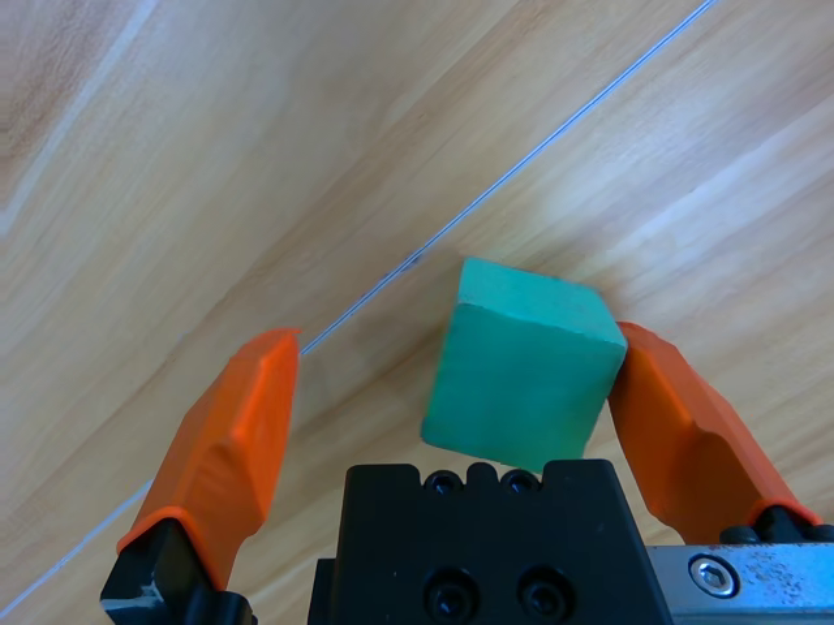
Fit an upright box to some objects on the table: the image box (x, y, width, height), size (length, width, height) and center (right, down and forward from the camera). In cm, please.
1. green cube: [422, 259, 205, 212], [3.9, 3.8, 4.5], [2.6, 1.0, 13.8] cm

